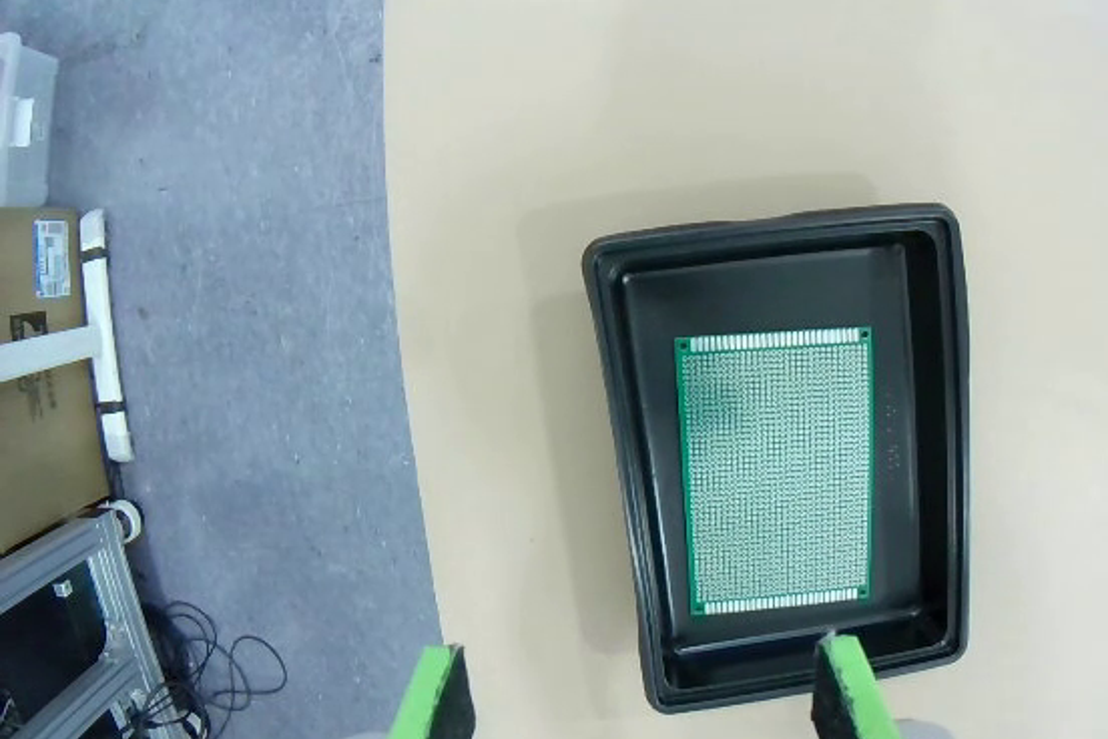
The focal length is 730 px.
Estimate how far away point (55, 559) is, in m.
0.916
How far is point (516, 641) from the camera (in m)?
0.311
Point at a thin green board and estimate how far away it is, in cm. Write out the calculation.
Position in the image: (773, 402)
Opposite edges: (682, 476), (871, 465)
Size in pixels = sqrt((871 - 682)**2 + (476 - 465)**2) = 189 px
Actual size ~ 7.9 cm
Depth = focal length * actual size / size in pixels = 730 * 7.9 / 189 = 30.5 cm
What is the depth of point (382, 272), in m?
1.089
